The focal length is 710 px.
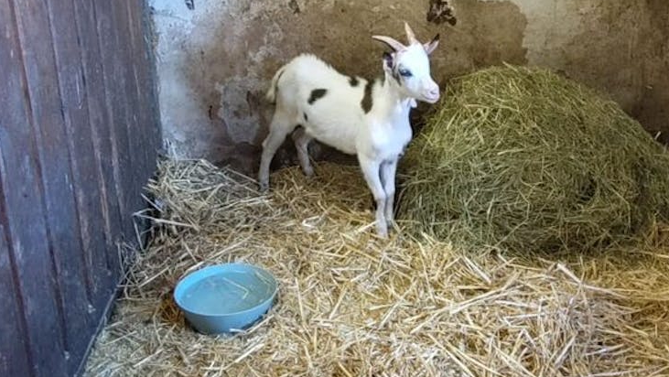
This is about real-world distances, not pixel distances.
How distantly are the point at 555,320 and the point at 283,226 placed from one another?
1.24m

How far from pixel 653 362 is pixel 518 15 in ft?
5.71

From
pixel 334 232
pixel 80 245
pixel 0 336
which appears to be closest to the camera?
pixel 0 336

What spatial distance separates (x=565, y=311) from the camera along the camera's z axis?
243 cm

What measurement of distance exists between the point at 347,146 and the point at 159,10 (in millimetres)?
1029

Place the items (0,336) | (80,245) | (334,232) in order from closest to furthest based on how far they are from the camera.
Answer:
(0,336) → (80,245) → (334,232)

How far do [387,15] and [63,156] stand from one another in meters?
1.63

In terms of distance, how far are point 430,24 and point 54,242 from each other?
1.90m

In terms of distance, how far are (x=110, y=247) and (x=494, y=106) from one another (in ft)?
5.14

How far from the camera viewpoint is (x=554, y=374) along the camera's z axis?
7.36 ft

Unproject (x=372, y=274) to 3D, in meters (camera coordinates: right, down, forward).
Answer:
(0.15, 0.32, 2.79)

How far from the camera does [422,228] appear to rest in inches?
117

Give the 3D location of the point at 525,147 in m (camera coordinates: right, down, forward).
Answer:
(0.79, -0.16, 2.85)

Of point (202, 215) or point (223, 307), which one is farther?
point (202, 215)

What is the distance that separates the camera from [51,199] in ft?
7.06

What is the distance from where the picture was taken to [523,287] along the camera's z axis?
8.50ft

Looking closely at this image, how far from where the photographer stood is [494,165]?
284 cm

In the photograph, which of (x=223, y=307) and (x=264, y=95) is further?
(x=264, y=95)

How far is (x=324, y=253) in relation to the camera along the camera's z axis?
2931mm

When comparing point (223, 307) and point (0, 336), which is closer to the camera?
point (0, 336)

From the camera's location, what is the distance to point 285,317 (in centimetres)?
261

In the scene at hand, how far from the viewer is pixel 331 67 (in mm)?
3248

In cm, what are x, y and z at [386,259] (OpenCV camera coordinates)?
(21, 27, 286)
